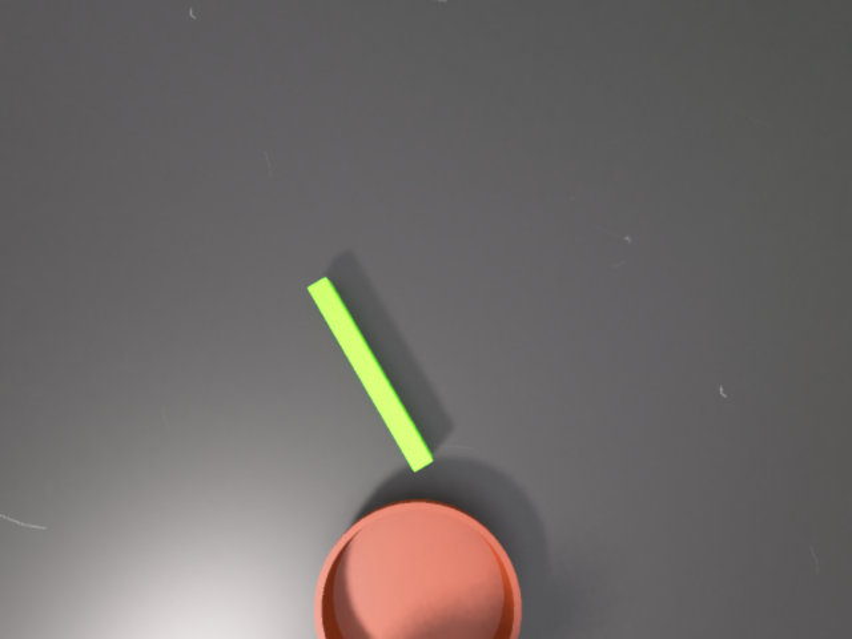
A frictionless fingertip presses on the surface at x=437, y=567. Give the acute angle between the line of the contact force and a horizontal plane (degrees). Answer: around 90 degrees
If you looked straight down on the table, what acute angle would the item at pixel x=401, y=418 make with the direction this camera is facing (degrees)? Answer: around 29 degrees
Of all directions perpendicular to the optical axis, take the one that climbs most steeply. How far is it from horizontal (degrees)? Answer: around 5 degrees
